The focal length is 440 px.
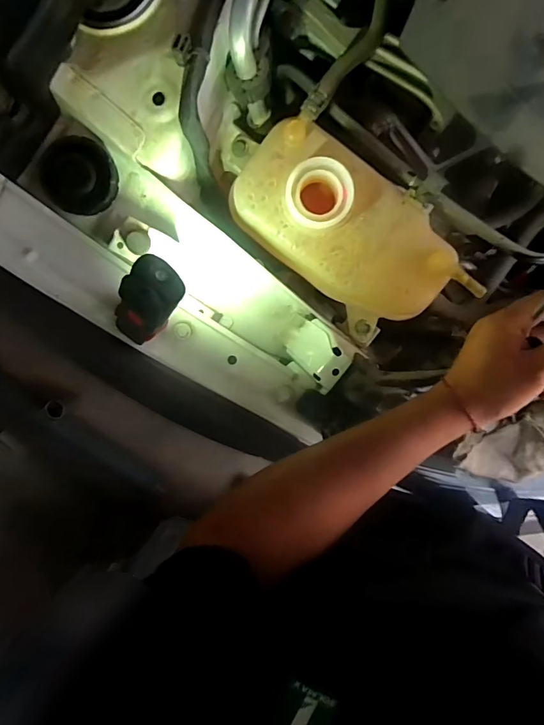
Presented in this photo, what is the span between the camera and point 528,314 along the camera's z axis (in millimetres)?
347

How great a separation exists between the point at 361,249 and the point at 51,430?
1182mm

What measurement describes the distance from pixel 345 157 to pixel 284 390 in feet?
0.775

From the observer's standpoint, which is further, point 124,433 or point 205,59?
point 124,433

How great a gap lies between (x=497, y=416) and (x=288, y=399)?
0.654 feet

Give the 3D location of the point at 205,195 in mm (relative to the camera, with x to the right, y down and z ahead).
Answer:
(-73, -182, 475)

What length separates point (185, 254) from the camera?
0.443 meters

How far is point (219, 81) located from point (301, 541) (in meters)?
0.416

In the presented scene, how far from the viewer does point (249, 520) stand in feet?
1.125

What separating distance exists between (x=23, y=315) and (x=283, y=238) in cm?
130.3

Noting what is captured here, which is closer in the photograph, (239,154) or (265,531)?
(265,531)

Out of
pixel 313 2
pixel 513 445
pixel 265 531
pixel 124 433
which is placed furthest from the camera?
pixel 124 433

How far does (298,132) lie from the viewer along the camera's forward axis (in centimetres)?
40.1

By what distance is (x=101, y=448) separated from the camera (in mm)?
1351

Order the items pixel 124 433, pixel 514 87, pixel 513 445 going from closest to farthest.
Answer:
pixel 514 87, pixel 513 445, pixel 124 433

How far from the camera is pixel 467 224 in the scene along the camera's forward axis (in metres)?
0.428

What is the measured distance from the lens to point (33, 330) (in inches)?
55.68

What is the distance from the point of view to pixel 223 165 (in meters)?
0.473

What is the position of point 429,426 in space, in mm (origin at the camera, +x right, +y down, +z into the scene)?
(132, 53, 364)

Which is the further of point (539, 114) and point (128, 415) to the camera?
point (128, 415)

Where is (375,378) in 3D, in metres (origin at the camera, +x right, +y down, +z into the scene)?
(0.108, 0.016, 0.457)

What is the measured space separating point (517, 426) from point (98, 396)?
1.211 meters

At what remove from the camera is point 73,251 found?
0.422 metres
